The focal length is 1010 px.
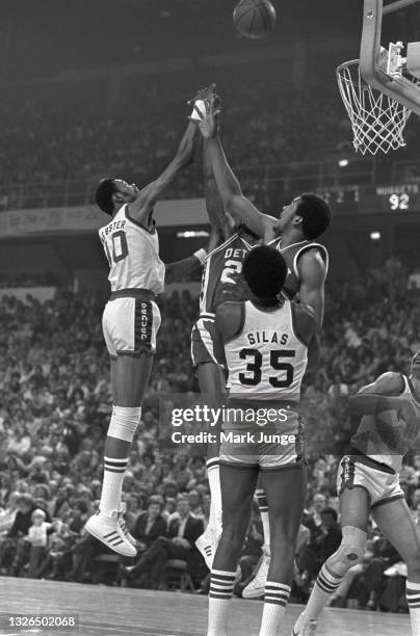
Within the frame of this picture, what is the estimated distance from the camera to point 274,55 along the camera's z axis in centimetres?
3005

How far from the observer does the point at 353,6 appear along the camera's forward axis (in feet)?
86.5

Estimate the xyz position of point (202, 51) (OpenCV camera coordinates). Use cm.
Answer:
(-24, -817, 3091)

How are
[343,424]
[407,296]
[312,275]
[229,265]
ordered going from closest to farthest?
[312,275]
[229,265]
[343,424]
[407,296]

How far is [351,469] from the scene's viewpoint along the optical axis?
6852mm

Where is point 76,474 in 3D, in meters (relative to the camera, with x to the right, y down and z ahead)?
(-2.20, 2.58, 16.62)

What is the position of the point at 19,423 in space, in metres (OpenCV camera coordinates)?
(-3.78, 2.09, 19.97)

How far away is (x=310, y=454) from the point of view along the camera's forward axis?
1492cm

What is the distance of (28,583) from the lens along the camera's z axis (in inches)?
480

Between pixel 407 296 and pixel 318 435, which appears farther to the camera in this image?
pixel 407 296

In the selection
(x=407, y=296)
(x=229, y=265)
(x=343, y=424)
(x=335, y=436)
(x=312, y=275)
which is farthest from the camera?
(x=407, y=296)

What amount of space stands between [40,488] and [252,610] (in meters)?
6.39

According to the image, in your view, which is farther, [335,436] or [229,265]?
[335,436]

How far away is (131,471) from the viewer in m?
15.9

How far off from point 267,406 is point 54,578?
9376mm

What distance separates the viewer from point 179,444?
1100 cm

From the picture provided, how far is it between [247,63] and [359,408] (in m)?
25.2

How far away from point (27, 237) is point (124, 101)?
22.1ft

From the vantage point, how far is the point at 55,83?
107ft

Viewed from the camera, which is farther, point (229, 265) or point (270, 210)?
point (270, 210)

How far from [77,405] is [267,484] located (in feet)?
48.1

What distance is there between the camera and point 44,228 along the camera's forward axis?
2641 centimetres

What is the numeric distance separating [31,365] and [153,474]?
873 centimetres
